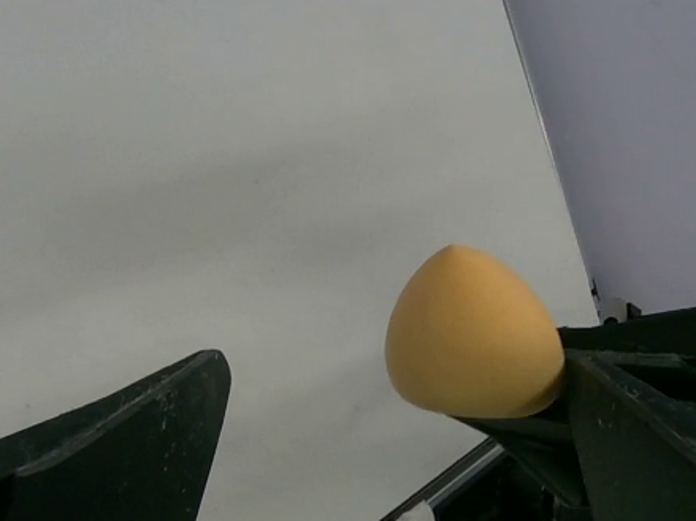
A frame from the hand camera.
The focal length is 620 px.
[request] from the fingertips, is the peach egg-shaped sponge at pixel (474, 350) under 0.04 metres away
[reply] Yes
